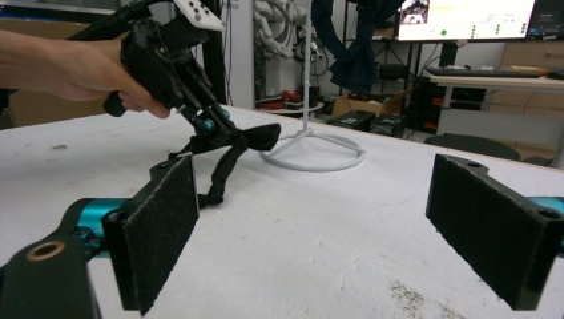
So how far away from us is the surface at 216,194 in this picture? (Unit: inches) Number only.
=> 10.1
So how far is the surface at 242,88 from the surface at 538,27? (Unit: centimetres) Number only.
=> 202.8
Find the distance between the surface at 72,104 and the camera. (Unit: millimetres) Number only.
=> 1723
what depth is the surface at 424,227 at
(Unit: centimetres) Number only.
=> 22.9
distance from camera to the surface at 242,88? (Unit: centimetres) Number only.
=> 264.6
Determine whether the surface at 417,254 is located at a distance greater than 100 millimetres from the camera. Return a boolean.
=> True
